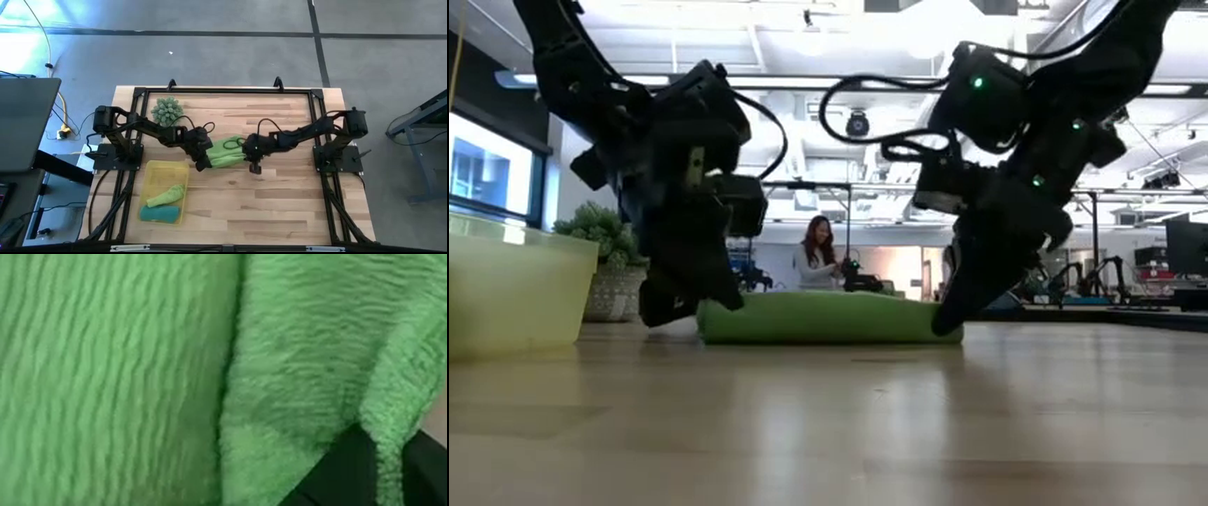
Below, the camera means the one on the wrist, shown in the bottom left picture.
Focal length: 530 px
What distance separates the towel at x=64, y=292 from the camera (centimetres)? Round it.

~10 cm

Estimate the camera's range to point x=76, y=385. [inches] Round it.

~4 in

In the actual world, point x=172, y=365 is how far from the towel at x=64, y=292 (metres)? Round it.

~0.02 m

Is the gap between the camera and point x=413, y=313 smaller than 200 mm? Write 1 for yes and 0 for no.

1

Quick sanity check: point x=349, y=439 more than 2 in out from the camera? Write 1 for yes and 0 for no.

1

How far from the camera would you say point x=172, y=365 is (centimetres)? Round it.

~10 cm

